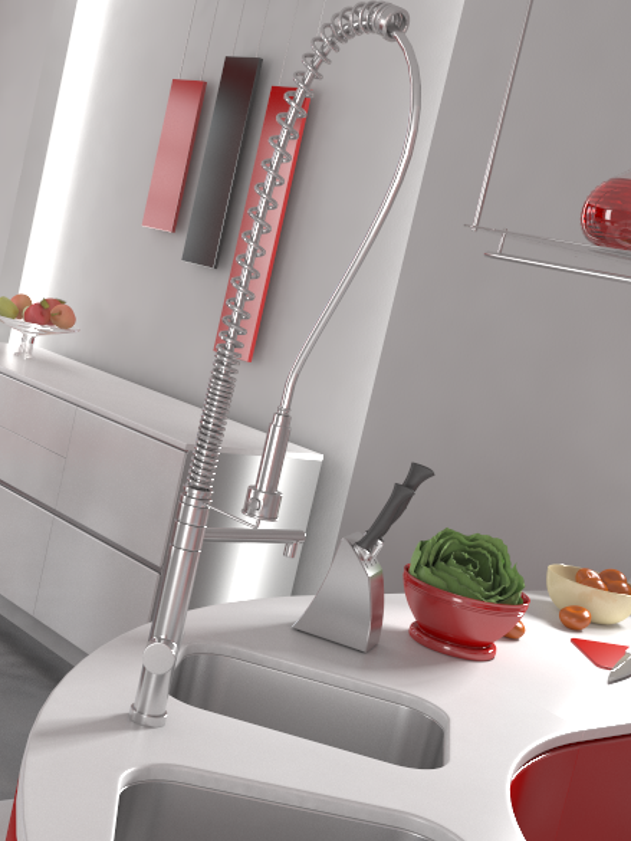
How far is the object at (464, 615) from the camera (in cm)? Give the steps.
Edge pixels: (403, 582), (527, 610)
True size ≈ 22.9 cm
Size in pixels = sqrt((527 - 403)^2 + (610 - 582)^2) = 127 px
Focal length ≈ 1270 px
Depth = focal length * true size / size in pixels = 1270 * 22.9 / 127 = 229.0 cm
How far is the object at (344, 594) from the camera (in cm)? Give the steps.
Edge pixels: (375, 555), (329, 641)
True size ≈ 16.6 cm
Size in pixels = sqrt((375 - 329)^2 + (641 - 555)^2) = 98 px
Depth = focal length * true size / size in pixels = 1270 * 16.6 / 98 = 215.1 cm
